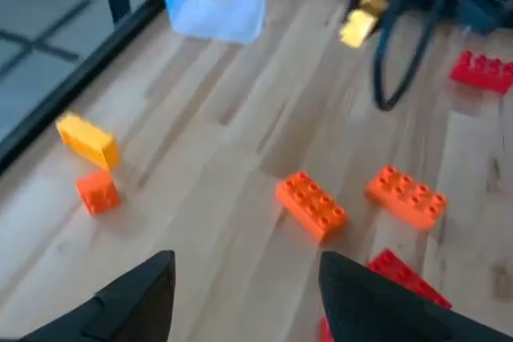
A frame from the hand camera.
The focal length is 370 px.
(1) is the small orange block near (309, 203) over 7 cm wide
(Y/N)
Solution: N
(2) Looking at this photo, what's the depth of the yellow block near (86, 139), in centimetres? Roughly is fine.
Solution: 36 cm
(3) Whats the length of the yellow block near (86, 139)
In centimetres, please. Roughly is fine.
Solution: 7 cm
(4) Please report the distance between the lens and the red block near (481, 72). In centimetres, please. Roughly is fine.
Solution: 43 cm
